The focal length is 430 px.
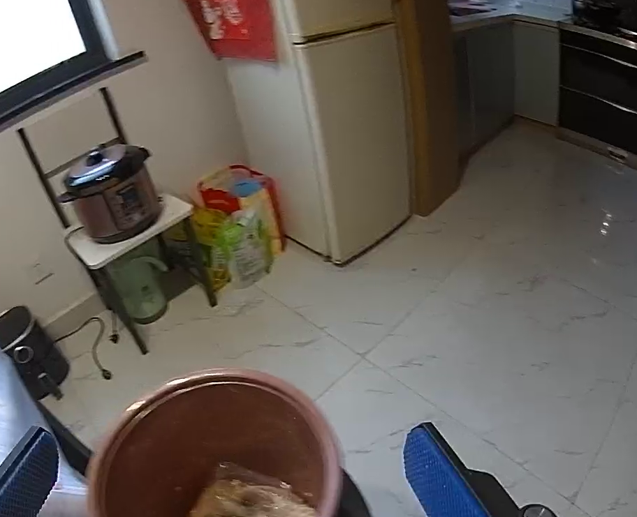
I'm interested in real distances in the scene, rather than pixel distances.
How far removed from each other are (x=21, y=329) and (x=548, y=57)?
3.160m

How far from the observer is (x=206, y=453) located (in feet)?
1.636

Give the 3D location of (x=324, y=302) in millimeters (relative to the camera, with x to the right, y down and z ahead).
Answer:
(22, 157, 1551)

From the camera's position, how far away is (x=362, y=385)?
124.8cm

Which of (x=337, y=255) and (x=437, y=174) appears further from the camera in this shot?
(x=437, y=174)

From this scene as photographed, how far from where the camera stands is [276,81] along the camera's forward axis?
1.352m

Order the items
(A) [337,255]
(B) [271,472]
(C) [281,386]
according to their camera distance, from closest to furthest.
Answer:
(C) [281,386]
(B) [271,472]
(A) [337,255]

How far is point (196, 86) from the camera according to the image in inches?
63.41

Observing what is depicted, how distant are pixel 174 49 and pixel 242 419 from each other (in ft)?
4.934

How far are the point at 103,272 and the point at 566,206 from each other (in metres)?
2.074

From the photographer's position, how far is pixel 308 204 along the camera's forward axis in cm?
161.2

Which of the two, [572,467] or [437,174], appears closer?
[572,467]

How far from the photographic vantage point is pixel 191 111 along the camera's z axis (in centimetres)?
164.0

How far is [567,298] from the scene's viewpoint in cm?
143.0

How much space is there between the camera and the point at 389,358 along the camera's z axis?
131.9cm

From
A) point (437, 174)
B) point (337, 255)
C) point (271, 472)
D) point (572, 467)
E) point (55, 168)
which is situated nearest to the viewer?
point (271, 472)

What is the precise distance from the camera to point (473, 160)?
231.0 centimetres

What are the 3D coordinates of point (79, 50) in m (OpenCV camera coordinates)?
(-0.877, -0.854, 1.354)

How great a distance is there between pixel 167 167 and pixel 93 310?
682 mm

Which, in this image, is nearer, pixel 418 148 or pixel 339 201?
pixel 339 201

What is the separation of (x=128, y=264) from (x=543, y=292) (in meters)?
1.529

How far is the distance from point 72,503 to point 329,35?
1344mm

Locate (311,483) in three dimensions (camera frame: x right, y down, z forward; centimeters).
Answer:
(0.1, 27.1, 47.2)
